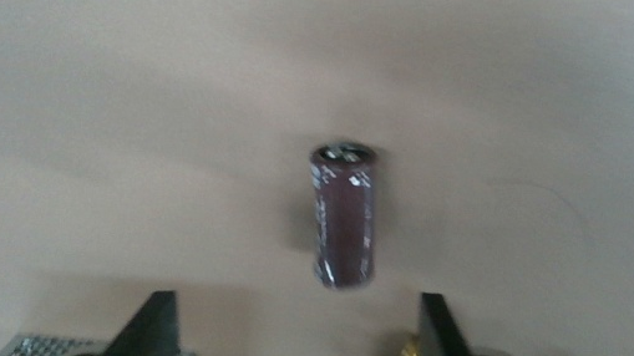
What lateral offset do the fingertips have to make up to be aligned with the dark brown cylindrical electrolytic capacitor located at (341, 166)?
Right 16 mm.

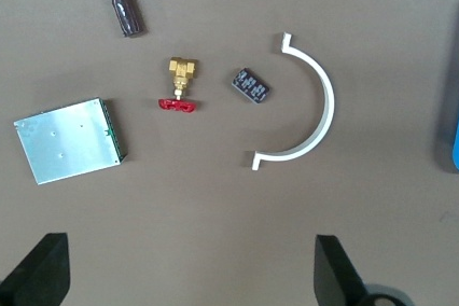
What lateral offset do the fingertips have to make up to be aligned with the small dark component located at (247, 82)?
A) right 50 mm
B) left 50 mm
A

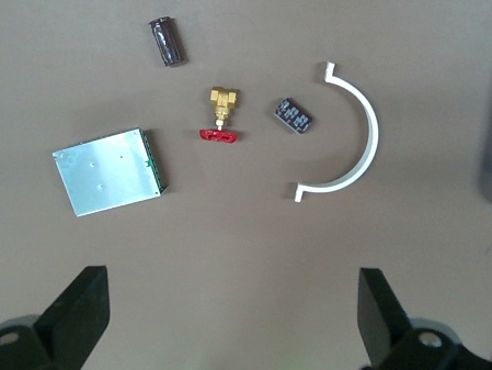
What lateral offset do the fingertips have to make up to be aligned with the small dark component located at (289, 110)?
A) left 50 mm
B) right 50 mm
B

